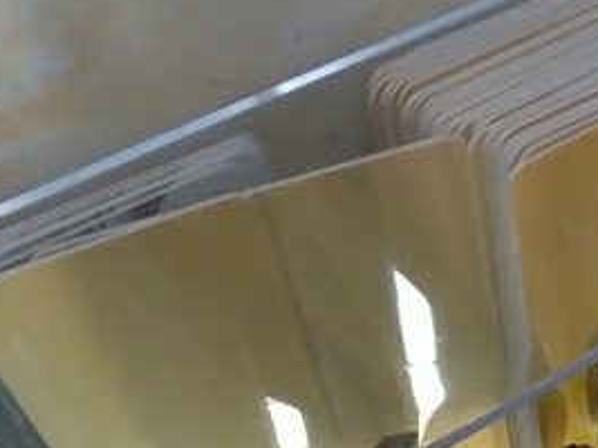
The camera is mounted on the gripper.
[INFO] depth reading for the spot at pixel (538, 99): 11.9 cm
[INFO] distance camera to the spot at pixel (290, 364): 13.4 cm
[INFO] distance the spot at pixel (444, 225) to the spot at pixel (514, 204): 1.3 cm
[INFO] viewer distance to the spot at pixel (202, 314): 12.5 cm
[INFO] lens-to-spot at pixel (220, 231) distance: 11.9 cm
